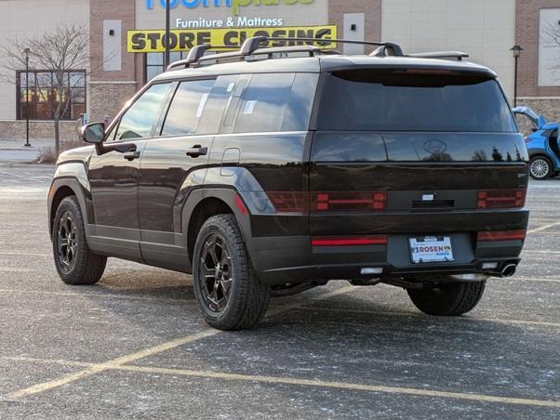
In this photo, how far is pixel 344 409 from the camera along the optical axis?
494 centimetres

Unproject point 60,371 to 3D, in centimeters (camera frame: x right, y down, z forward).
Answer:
(-127, 93, 572)

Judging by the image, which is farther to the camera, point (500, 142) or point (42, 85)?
point (42, 85)

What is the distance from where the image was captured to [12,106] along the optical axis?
2354 inches

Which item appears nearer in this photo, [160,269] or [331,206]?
[331,206]

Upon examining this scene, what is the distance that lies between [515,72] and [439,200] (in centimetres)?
4253

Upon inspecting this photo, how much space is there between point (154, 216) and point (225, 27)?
1852 inches

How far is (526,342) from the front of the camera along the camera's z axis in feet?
21.7

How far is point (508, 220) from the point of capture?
22.4 ft

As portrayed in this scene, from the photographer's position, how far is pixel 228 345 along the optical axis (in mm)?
6428

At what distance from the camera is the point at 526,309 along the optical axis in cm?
790

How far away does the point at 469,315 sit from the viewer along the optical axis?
7.68 meters

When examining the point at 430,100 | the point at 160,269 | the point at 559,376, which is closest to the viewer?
the point at 559,376

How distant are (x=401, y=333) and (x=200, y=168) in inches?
72.6

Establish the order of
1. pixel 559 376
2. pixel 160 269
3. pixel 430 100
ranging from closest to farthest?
1. pixel 559 376
2. pixel 430 100
3. pixel 160 269

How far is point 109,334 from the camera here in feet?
22.3

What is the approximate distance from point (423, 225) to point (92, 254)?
362cm

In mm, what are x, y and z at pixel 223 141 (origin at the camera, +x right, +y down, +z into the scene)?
(-396, -482, 6953)

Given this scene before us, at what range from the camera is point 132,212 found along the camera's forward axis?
8.04 m

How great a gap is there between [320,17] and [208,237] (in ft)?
155

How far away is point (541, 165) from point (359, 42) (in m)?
21.3

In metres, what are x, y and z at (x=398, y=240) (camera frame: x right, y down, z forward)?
(0.77, 0.20, 6.46)

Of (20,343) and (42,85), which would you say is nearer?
(20,343)
